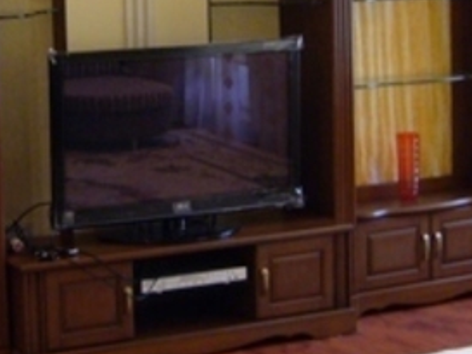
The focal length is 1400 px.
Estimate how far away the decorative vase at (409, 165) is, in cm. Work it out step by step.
Endpoints: (408, 130), (408, 201)
True span ≈ 30.3 cm
Span in pixels = 201 − 130 = 71 px
Depth = focal length × true span / span in pixels = 1400 × 30.3 / 71 = 597.5 cm
